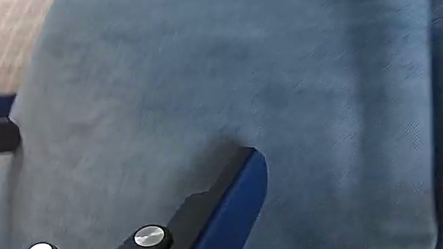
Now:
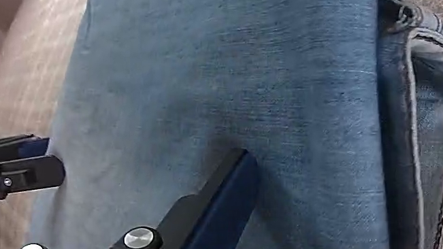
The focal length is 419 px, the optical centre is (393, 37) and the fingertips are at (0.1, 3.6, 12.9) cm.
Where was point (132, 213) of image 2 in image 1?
[132, 161]
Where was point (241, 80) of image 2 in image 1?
[285, 27]
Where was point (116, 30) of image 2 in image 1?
out of view
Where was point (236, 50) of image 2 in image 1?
out of view
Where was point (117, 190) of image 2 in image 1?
[112, 139]
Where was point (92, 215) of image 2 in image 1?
[77, 166]
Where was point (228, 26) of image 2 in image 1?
out of view
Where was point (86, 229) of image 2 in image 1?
[69, 181]
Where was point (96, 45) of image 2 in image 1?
out of view
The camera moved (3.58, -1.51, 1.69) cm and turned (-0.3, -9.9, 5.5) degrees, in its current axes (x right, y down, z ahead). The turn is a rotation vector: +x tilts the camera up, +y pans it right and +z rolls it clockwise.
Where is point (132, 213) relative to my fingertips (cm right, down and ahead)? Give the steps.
In image 1: (132, 161)
Lens distortion: too large to triangulate
Depth by eye ≈ 13.7 cm
Right of the camera ≈ -10.8 cm
Down from the camera ≈ 7.3 cm
From the fingertips = (right, down, depth) − fingertips = (-10.8, 7.3, 13.7) − (0.1, 3.6, 12.9) = (-10.9, 3.7, 0.8) cm
Would closing now pinch that exact spot? no
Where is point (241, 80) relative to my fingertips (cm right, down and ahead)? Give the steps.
In image 1: (285, 27)
Lens distortion: small
Corrected for the turn = (285, 27) rotated by (0.3, 9.9, -5.5) degrees = (359, 32)
Shift in x = 359 − 241 = 118 px
Pixels from centre = 359 − 393 = -34 px
Depth = (focal length × move right − pixels from centre × move ahead) / shift = (419 × 3.58 − (-34) × 1.69) / 118 = (1500.02 − (-57.46)) / 118 = 1557.48 / 118 = 13.2 cm
Right of the camera ≈ -5.1 cm
Down from the camera ≈ 1.4 cm
From the fingertips = (right, down, depth) − fingertips = (-5.1, 1.4, 13.2) − (0.1, 3.6, 12.9) = (-5.2, -2.2, 0.3) cm
Would closing now pinch that exact spot? no
